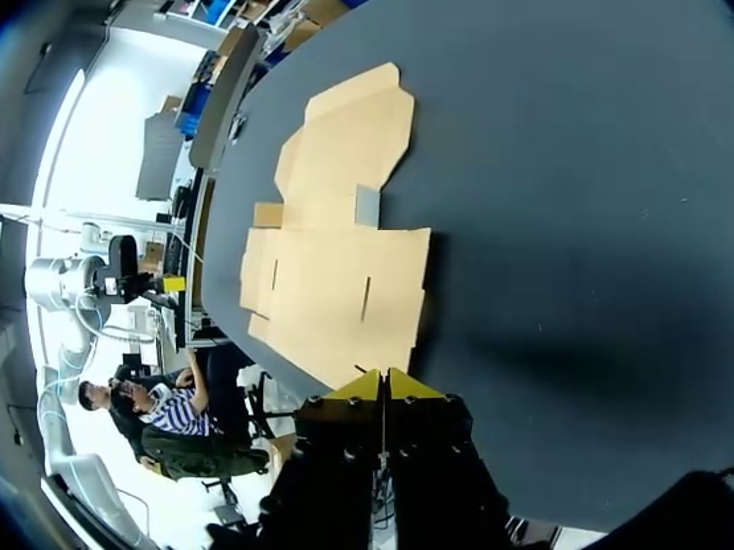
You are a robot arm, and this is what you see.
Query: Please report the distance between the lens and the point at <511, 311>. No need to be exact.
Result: 18 cm.
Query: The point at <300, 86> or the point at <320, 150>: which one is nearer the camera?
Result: The point at <320, 150>.
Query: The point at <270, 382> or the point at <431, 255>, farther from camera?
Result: The point at <270, 382>.
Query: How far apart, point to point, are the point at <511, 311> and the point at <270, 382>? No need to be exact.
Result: 206 cm.
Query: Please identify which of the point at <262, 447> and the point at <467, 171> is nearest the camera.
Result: The point at <467, 171>.
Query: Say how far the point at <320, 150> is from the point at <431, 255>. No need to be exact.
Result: 23 cm.
